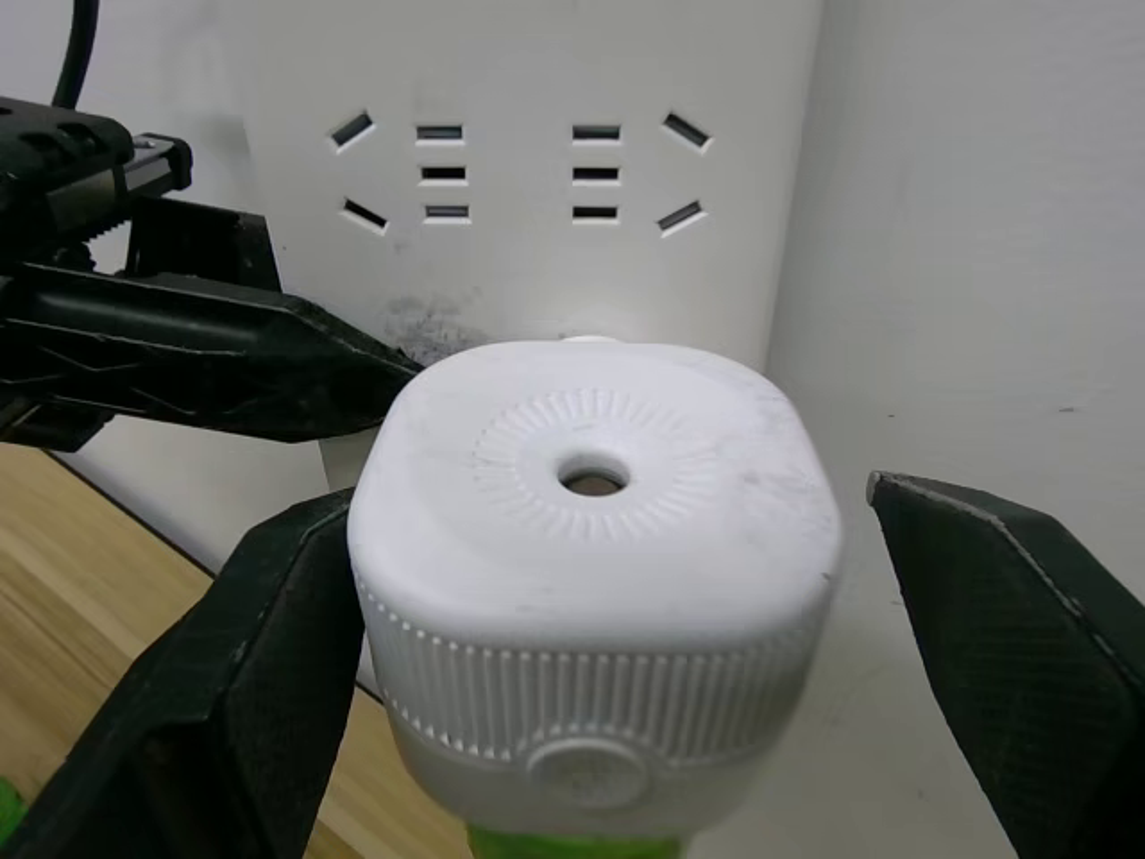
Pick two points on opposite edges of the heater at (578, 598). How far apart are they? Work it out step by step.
Real span ≈ 4.8 cm
Edge pixels: (358, 598), (832, 598)
Span in the image = 832 − 358 = 474 px
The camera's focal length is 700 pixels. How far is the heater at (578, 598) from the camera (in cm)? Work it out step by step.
Depth = focal length × real span ÷ span in the image = 700 × 4.8 ÷ 474 = 7.1 cm
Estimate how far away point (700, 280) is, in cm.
11.8
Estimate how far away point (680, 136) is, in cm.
10.5
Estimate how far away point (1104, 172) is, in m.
0.117
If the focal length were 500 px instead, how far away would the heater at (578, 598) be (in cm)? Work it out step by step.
Depth = focal length × real span ÷ span in the image = 500 × 4.8 ÷ 474 = 5.1 cm
